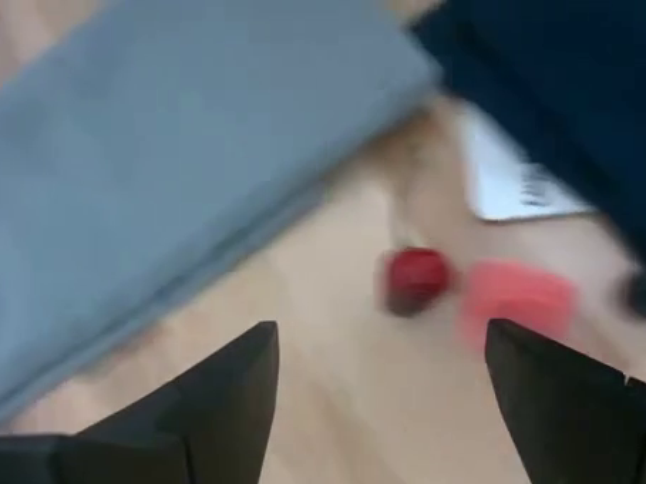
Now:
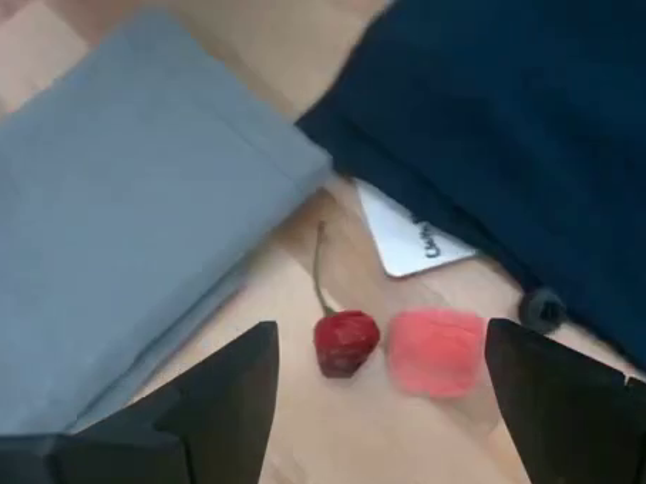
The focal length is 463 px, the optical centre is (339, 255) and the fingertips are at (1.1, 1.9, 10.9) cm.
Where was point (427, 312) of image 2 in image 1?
[513, 266]
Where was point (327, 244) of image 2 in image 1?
[419, 168]
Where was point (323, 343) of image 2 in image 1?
[390, 278]
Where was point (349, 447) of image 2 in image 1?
[402, 389]
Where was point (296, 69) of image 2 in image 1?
out of view
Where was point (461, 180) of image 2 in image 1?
[591, 119]
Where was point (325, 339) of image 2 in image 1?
[392, 274]
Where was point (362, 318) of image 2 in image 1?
[437, 259]
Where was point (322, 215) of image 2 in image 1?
[416, 136]
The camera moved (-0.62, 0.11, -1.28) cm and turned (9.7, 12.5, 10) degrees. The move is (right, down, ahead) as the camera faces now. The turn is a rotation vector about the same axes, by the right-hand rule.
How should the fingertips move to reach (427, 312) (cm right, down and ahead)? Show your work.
Same point in image 1: (513, 266)
Lens distortion: small
Corrected for the turn = (513, 266) rotated by (-9.7, -12.5, -10) degrees = (413, 322)
Parallax in x = 413 − 427 = -14 px
Pixels from centre = 413 − 339 = 74 px
Depth = (focal length × move right − pixels from centre × move ahead) ÷ parallax = (463 × (-0.62) − 74 × (-1.28)) ÷ (-14) = (-287.06 − (-94.72)) ÷ (-14) = -192.34 ÷ (-14) = 13.7 cm
Right of the camera = (x − centre x) × depth ÷ focal length = (427 − 339) × 13.7 ÷ 463 = 2.6 cm
Down from the camera = (y − centre y) × depth ÷ focal length = (312 − 255) × 13.7 ÷ 463 = 1.7 cm
Offset = (right, down, depth) − fingertips = (2.6, 1.7, 13.7) − (1.1, 1.9, 10.9) = (1.5, -0.2, 2.8) cm
Between the fingers? no
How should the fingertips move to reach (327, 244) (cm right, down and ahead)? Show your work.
Same point in image 1: (419, 168)
Lens distortion: small
Corrected for the turn = (419, 168) rotated by (-9.7, -12.5, -10) degrees = (308, 244)
Parallax in x = 308 − 327 = -19 px
Pixels from centre = 308 − 339 = -31 px
Depth = (focal length × move right − pixels from centre × move ahead) ÷ parallax = (463 × (-0.62) − (-31) × (-1.28)) ÷ (-19) = (-287.06 − 39.68) ÷ (-19) = -326.74 ÷ (-19) = 17.2 cm
Right of the camera = (x − centre x) × depth ÷ focal length = (327 − 339) × 17.2 ÷ 463 = -0.4 cm
Down from the camera = (y − centre y) × depth ÷ focal length = (244 − 255) × 17.2 ÷ 463 = -0.4 cm
Offset = (right, down, depth) − fingertips = (-0.4, -0.4, 17.2) − (1.1, 1.9, 10.9) = (-1.5, -2.3, 6.3) cm
Between the fingers? no
